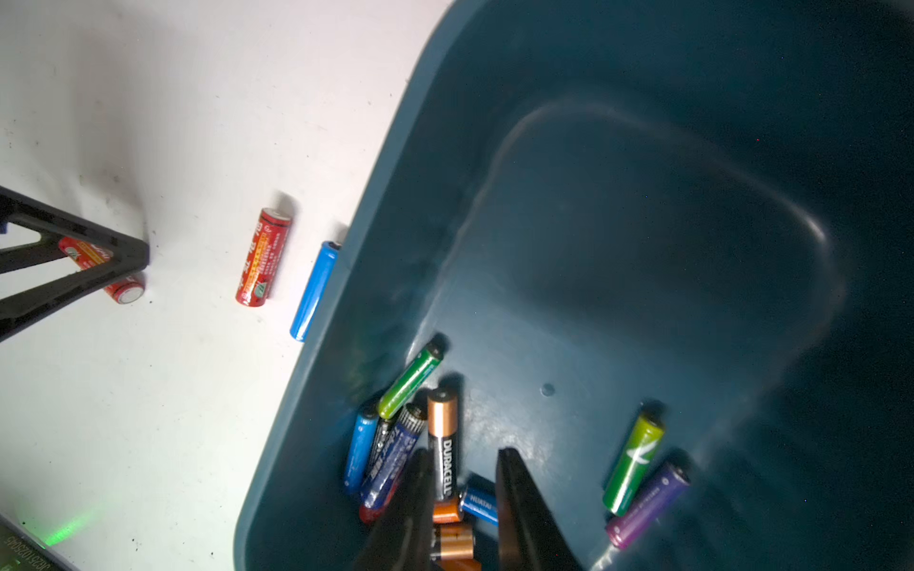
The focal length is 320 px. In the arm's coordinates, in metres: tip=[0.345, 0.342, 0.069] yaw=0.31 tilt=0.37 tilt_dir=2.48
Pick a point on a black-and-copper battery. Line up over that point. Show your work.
Black-and-copper battery: pixel (442, 397)
Where the gripper would land: (484, 379)
Gap right in the image ≈ -0.018 m
Gap up in the image ≈ -0.007 m
Image right, in the arm's axes = (cos(yaw), sin(yaw)) = (cos(0.31), sin(0.31)) = (0.952, 0.305)
Image up, in the arm's axes = (-sin(yaw), cos(yaw)) = (-0.305, 0.952)
Move = gap right × image right + gap up × image up = -0.018 × (0.952, 0.305) + (-0.007) × (-0.305, 0.952) = (-0.015, -0.012) m
Goal = tip + move = (0.345, 0.342) + (-0.015, -0.012) = (0.330, 0.330) m
Length of the move = √((-0.015)² + (-0.012)²) = 0.019 m
Lined up before moving (within 0.02 m)? 0.019 < 0.02, so yes
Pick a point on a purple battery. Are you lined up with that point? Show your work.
Purple battery: pixel (668, 484)
Where the gripper would land: (484, 379)
Gap right in the image ≈ 0.079 m
Gap up in the image ≈ -0.033 m
Image right, in the arm's axes = (cos(yaw), sin(yaw)) = (cos(0.31), sin(0.31)) = (0.952, 0.305)
Image up, in the arm's axes = (-sin(yaw), cos(yaw)) = (-0.305, 0.952)
Move = gap right × image right + gap up × image up = 0.079 × (0.952, 0.305) + (-0.033) × (-0.305, 0.952) = (0.085, -0.007) m
Goal = tip + move = (0.345, 0.342) + (0.085, -0.007) = (0.430, 0.335) m
Length of the move = √(0.085² + (-0.007)²) = 0.085 m
Lined up (within 0.02 m)? 0.085 ≥ 0.02, so no
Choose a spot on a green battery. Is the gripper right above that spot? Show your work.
Green battery: pixel (649, 431)
Where the gripper would land: (484, 379)
Gap right in the image ≈ 0.069 m
Gap up in the image ≈ -0.011 m
Image right, in the arm's axes = (cos(yaw), sin(yaw)) = (cos(0.31), sin(0.31)) = (0.952, 0.305)
Image up, in the arm's axes = (-sin(yaw), cos(yaw)) = (-0.305, 0.952)
Move = gap right × image right + gap up × image up = 0.069 × (0.952, 0.305) + (-0.011) × (-0.305, 0.952) = (0.069, 0.011) m
Goal = tip + move = (0.345, 0.342) + (0.069, 0.011) = (0.414, 0.353) m
Length of the move = √(0.069² + 0.011²) = 0.070 m
Lined up (within 0.02 m)? 0.070 ≥ 0.02, so no
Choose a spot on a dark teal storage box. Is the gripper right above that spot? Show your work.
Dark teal storage box: pixel (636, 212)
Where the gripper would land: (484, 379)
Gap right in the image ≈ 0.059 m
Gap up in the image ≈ 0.072 m
Image right, in the arm's axes = (cos(yaw), sin(yaw)) = (cos(0.31), sin(0.31)) = (0.952, 0.305)
Image up, in the arm's axes = (-sin(yaw), cos(yaw)) = (-0.305, 0.952)
Move = gap right × image right + gap up × image up = 0.059 × (0.952, 0.305) + 0.072 × (-0.305, 0.952) = (0.034, 0.087) m
Goal = tip + move = (0.345, 0.342) + (0.034, 0.087) = (0.379, 0.429) m
Length of the move = √(0.034² + 0.087²) = 0.093 m
Lined up (within 0.02 m)? 0.093 ≥ 0.02, so no
